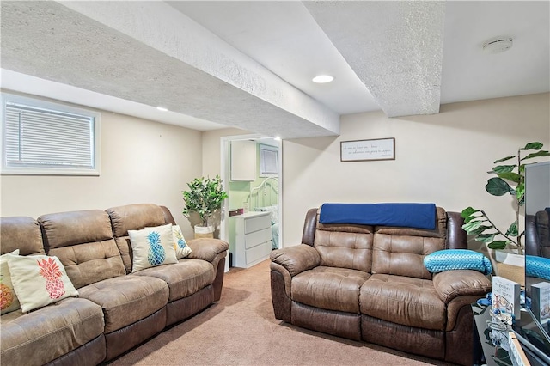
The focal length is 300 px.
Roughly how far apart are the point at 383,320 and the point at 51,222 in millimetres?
2980

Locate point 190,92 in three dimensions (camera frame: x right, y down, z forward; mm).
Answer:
(-573, -614, 2041)

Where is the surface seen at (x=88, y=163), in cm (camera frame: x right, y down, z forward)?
(-209, -22, 336)

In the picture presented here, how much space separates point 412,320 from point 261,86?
2067mm

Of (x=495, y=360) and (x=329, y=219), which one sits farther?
(x=329, y=219)

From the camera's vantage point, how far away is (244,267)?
479 centimetres

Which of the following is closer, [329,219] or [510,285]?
[510,285]

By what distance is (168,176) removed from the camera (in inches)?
171

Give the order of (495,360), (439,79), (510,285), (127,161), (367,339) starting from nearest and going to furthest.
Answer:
(495,360) < (510,285) < (439,79) < (367,339) < (127,161)

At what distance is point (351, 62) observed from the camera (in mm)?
1784

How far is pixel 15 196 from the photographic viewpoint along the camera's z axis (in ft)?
9.05

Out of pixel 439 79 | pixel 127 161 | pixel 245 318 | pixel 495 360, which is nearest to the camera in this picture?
pixel 495 360

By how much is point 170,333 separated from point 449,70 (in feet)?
10.4

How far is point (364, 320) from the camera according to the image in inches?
97.0

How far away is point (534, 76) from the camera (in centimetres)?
240

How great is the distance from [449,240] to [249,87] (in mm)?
2333

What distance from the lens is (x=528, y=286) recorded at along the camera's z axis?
152 cm

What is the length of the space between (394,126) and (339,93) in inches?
39.0

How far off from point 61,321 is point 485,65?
11.1ft

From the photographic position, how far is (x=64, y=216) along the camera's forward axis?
284cm

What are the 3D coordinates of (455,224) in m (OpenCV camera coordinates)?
(1.74, 0.40, 2.89)

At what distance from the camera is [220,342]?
2.55m

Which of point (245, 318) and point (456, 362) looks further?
point (245, 318)
